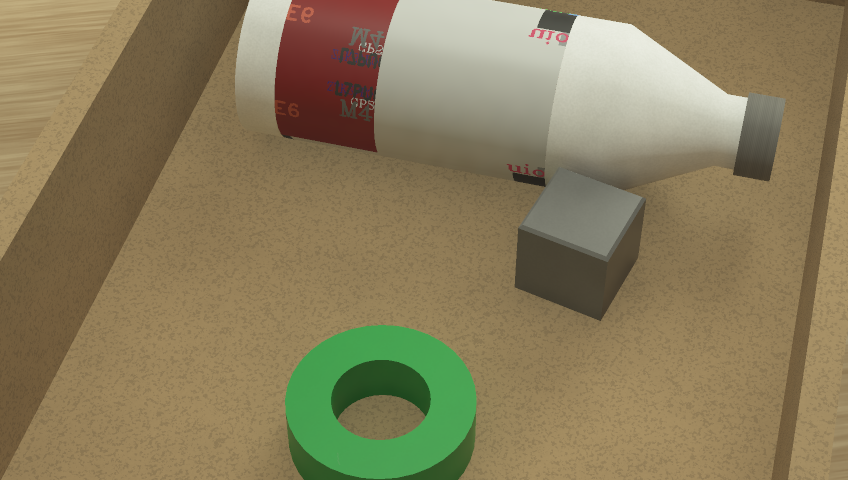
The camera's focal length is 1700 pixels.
Q: Please tell me the depth of the block @ <579, 243> as seen from the camera. Use m.
A: 0.569
Q: What is the depth value of the bottle @ <493, 91>? Use m.
A: 0.591
Q: I want to know how far the point at <314, 277> is from the bottle @ <493, 91>. Use m.
A: 0.091
Q: Has the point at <800, 146> got more than 0.3 m of space between it and the camera?
A: yes
